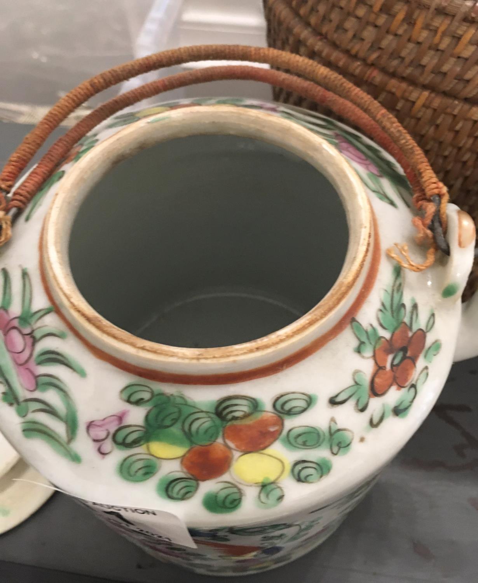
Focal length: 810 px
Q1. what depth is the paper auction tag at (137, 521) at
In centimeters, please. Leave out the unit.
A1. 18.9

Q2. Is the spot at (291, 25) less than 60cm from the camera? True or false?
A2. true

Q3. What's the distance to the spot at (8, 414) from the camera position? In centimeters, please. Leave out the unit.
A3. 19.7

Q4. From where the camera sits, does the spot at (167, 120) lie nearer than the spot at (199, 479)? True or false?
A4. false

